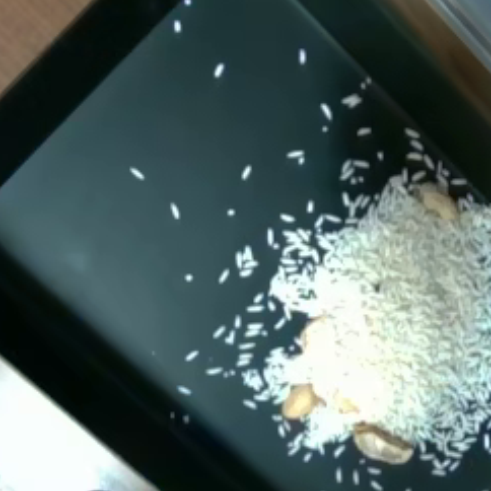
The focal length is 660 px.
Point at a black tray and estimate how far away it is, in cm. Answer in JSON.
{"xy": [47, 244], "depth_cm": 27.1}
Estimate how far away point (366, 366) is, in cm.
29.1
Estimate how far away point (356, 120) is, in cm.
28.1
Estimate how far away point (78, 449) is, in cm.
28.3
